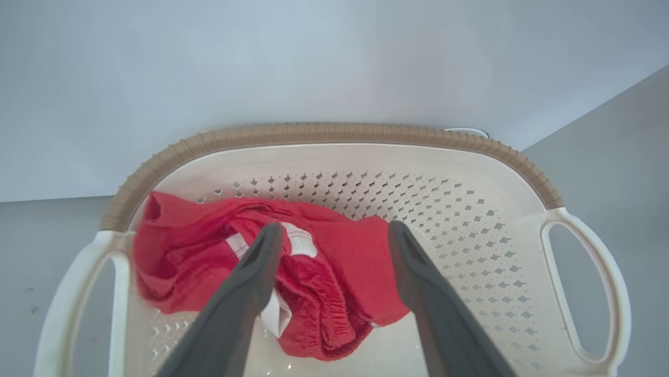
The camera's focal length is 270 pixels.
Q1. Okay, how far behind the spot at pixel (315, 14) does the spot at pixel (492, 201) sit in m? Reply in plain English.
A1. With the spot at pixel (315, 14) set to zero depth, the spot at pixel (492, 201) sits at 0.094 m.

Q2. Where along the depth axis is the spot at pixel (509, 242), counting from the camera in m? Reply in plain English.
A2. The depth of the spot at pixel (509, 242) is 0.209 m.

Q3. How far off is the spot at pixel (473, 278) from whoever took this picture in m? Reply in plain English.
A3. The spot at pixel (473, 278) appears at a camera distance of 0.237 m.

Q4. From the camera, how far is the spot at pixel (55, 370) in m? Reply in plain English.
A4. From the viewpoint of this photo, the spot at pixel (55, 370) is 0.109 m away.

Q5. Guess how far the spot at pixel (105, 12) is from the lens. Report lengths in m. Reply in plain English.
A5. The camera sees the spot at pixel (105, 12) at a depth of 0.107 m.

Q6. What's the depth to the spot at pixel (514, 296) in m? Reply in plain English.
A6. From the lens, the spot at pixel (514, 296) is about 0.202 m away.

